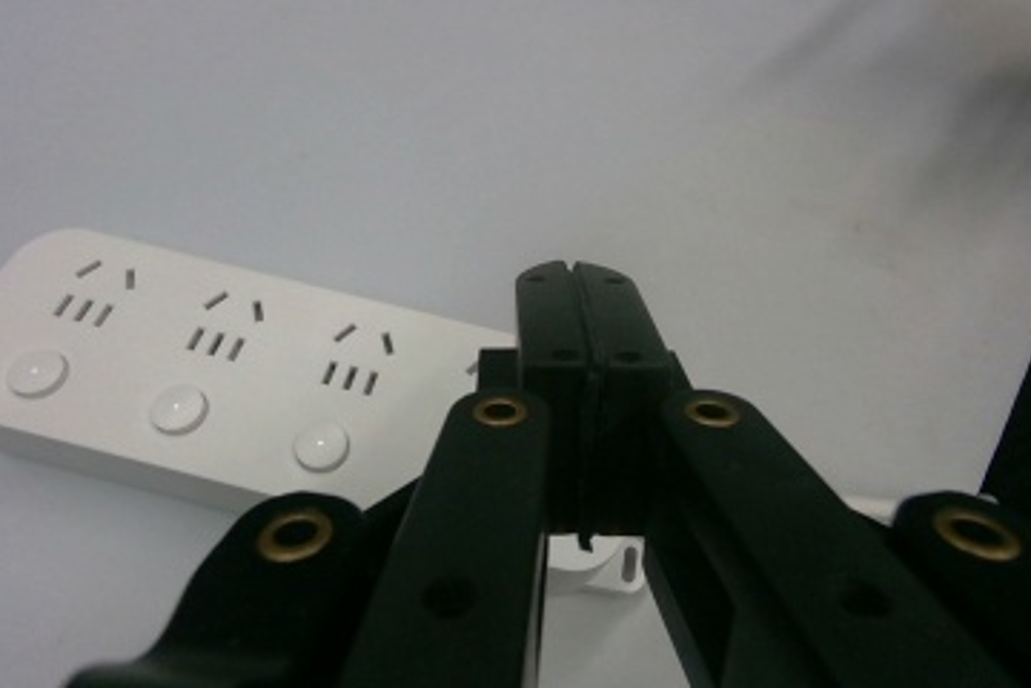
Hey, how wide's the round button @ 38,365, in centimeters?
1.7 centimeters

